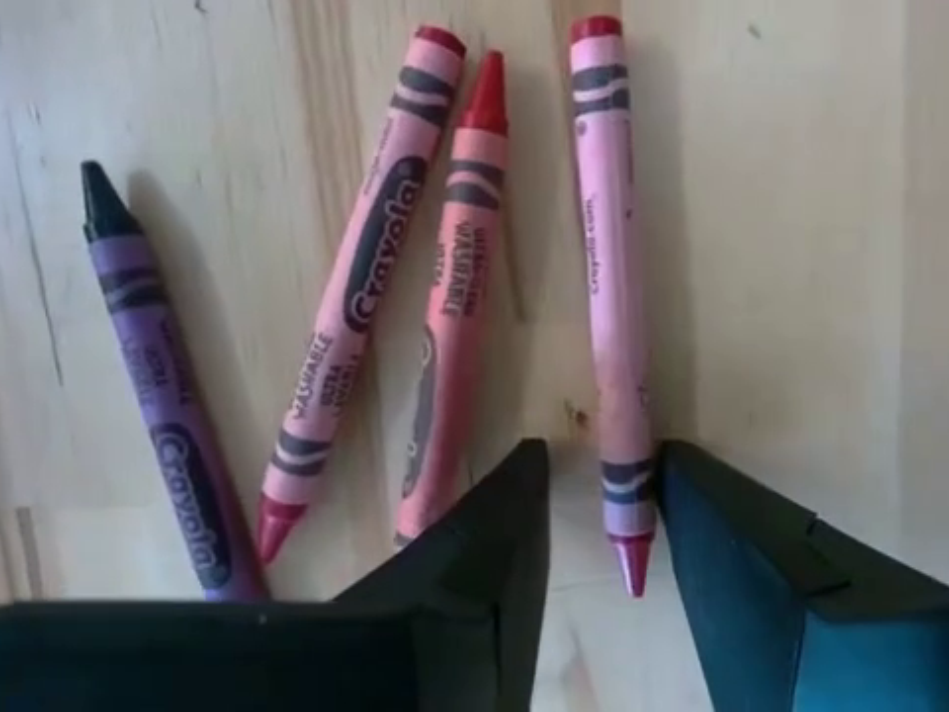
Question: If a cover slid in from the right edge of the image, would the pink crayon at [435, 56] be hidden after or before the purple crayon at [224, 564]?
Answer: Before.

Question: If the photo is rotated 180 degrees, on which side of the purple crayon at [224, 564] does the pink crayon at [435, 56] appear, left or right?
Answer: Left.

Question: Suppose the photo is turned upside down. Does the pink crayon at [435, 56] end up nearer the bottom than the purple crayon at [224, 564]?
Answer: Yes.

